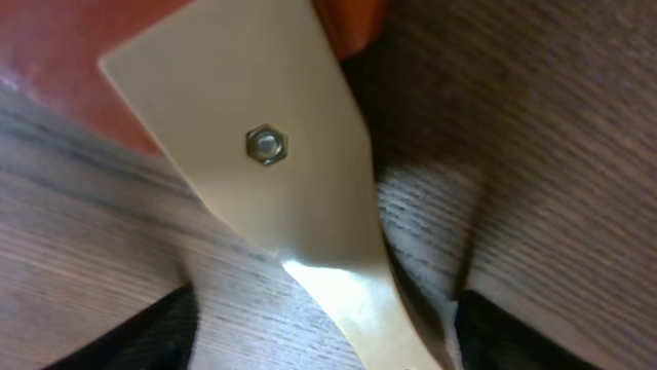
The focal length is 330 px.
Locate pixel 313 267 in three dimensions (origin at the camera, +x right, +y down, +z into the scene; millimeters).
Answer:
(-3, 19, 77)

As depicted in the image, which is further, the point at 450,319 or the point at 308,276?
the point at 450,319

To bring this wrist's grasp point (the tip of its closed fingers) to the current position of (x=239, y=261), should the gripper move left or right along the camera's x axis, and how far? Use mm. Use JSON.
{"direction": "left", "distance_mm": 24}

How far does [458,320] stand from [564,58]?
7.0 cm

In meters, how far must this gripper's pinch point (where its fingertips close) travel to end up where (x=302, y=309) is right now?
0.012

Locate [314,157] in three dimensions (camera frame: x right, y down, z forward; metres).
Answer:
(-0.002, -0.005, 0.063)

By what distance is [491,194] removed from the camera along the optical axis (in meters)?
0.087

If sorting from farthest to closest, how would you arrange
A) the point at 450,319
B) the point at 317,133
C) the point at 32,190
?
the point at 450,319 → the point at 32,190 → the point at 317,133

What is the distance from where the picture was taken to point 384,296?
0.086 m

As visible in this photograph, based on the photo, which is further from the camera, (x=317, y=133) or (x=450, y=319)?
(x=450, y=319)

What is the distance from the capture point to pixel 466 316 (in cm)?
8.6

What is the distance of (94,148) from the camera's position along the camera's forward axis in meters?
0.078

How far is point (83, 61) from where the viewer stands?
0.056 metres

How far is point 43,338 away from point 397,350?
112mm

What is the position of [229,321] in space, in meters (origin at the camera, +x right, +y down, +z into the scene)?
(-0.030, 0.043, 0.105)

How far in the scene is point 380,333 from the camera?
93 millimetres

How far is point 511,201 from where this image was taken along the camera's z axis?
8.9cm

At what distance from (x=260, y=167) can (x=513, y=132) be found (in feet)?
0.198

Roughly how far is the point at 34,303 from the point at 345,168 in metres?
0.105

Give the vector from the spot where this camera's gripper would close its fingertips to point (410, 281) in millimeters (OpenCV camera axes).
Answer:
(26, -6, 5)

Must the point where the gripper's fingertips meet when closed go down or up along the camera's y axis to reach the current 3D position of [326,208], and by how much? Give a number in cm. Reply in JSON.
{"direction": "up", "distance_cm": 3.0}

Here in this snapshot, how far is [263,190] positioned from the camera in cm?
6.4

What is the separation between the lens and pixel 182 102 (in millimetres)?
56

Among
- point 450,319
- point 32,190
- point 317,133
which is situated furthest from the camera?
point 450,319

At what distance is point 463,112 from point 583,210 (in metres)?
0.049

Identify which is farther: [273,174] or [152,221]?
[152,221]
